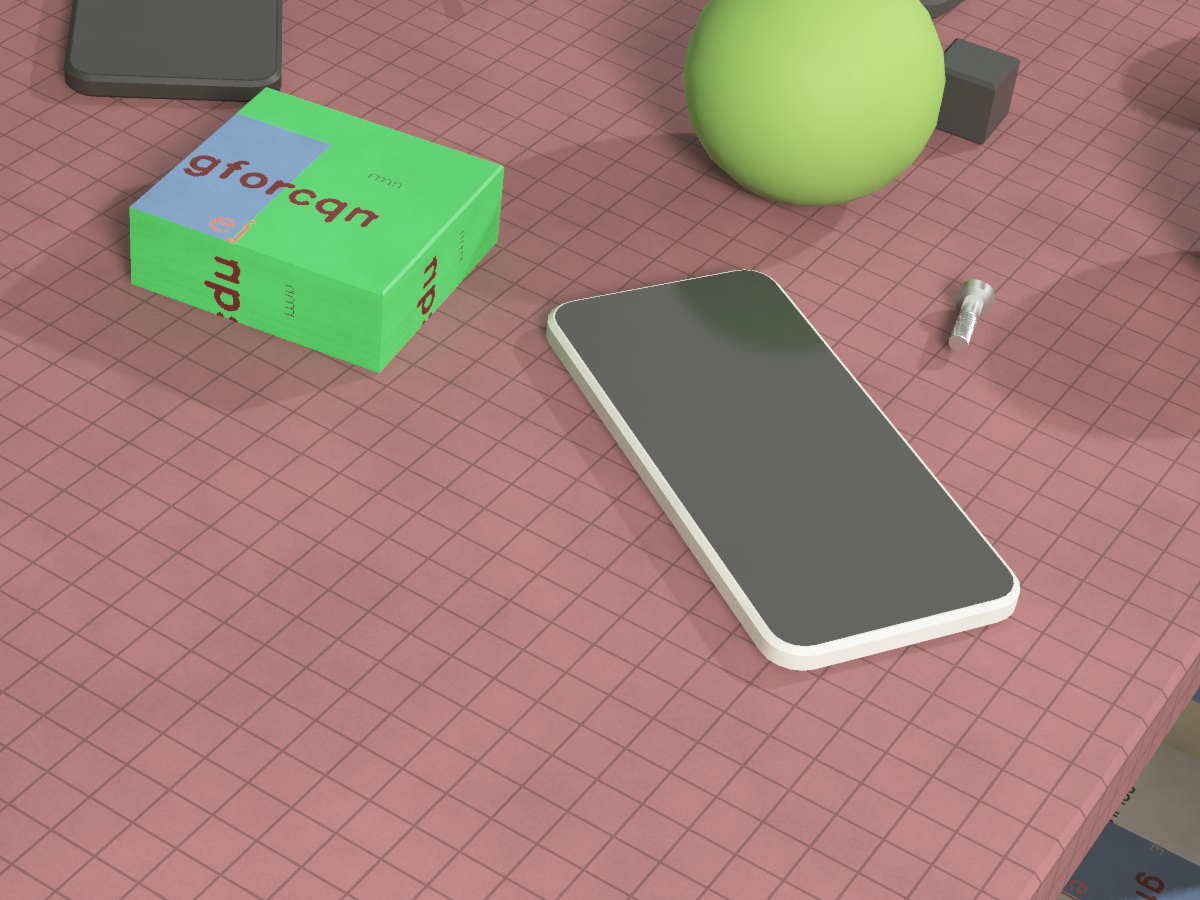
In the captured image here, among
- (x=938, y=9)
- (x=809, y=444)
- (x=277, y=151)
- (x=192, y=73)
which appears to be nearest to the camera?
(x=809, y=444)

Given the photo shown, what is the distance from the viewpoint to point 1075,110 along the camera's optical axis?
86.0 cm

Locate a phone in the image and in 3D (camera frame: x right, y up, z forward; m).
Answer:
(780,470), at (0.049, -0.006, 0.682)

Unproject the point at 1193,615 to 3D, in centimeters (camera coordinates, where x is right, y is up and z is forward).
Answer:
(15.6, -4.4, 66.5)

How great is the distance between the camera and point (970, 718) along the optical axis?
0.627 m

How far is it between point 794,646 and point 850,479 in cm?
6.9

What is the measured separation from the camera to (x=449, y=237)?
725mm

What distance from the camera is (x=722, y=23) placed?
76.2 cm

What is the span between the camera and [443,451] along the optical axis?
68.7 centimetres

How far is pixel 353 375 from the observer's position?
0.709m

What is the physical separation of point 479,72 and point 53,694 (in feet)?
1.032

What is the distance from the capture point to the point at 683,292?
2.431 feet

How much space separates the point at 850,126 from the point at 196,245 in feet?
0.643

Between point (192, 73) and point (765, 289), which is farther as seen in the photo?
point (192, 73)

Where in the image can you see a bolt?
(970, 310)

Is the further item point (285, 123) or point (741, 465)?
point (285, 123)

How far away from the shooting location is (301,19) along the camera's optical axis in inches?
33.71

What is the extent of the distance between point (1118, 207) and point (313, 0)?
281 millimetres

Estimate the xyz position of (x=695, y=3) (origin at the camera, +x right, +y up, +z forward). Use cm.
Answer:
(3.4, 15.7, 89.1)
